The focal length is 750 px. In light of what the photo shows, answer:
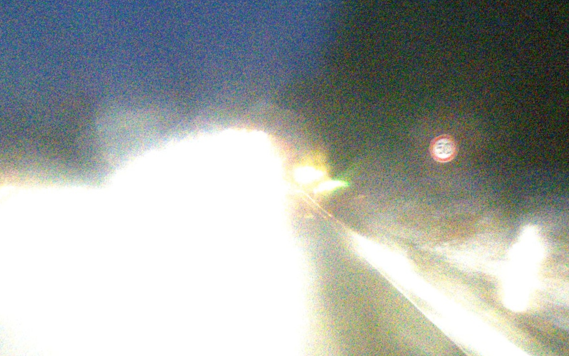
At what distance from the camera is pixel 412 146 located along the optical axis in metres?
17.3

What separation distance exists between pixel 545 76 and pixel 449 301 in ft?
32.8

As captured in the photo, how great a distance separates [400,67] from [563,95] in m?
3.77

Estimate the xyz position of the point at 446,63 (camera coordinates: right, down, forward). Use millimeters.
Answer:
(6626, -4459, 30793)

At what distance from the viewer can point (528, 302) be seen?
8.95 meters

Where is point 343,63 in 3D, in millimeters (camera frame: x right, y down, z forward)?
(3465, -6442, 44442)

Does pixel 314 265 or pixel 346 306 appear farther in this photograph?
pixel 314 265

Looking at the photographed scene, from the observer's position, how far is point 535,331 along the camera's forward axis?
25.1 feet

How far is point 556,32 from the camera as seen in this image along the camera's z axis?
18.5 meters

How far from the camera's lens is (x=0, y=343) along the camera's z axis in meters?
7.30

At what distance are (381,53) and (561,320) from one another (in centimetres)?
993

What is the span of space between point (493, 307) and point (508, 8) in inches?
482

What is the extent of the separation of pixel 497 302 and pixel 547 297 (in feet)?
1.92

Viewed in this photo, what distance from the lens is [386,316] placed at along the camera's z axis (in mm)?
8745

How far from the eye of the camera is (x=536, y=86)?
63.3 ft

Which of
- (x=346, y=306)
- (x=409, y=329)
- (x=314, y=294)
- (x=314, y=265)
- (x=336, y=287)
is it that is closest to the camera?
(x=409, y=329)

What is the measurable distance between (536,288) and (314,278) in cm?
435

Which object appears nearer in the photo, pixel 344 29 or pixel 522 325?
pixel 522 325

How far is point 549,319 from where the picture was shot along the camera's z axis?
8583mm

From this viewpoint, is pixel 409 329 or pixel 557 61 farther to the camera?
pixel 557 61

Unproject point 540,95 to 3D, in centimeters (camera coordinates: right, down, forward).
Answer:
(667, -205, 1956)

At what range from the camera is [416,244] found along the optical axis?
58.8ft

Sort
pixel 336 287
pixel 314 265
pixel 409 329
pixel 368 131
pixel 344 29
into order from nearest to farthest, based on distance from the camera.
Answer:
1. pixel 409 329
2. pixel 336 287
3. pixel 314 265
4. pixel 368 131
5. pixel 344 29
